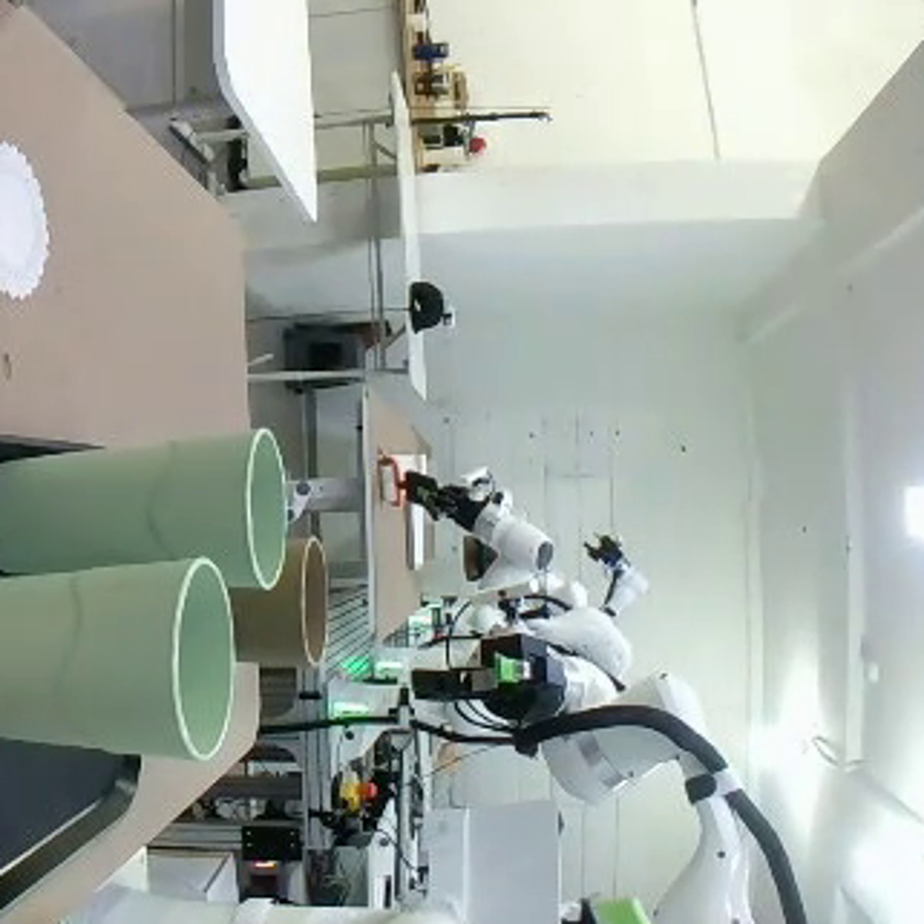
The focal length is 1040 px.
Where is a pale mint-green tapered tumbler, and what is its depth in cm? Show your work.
Position in the image: (107, 660)
Endpoints: (44, 576), (56, 743)
Size in the image = √((56 − 44)² + (743 − 576)²) = 167 px
Actual size ≈ 7.1 cm
Distance = focal length × actual size / size in the image = 1040 × 7.1 / 167 = 44.2 cm
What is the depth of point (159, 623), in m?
0.41
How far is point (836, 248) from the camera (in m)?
3.93
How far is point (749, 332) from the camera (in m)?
4.81
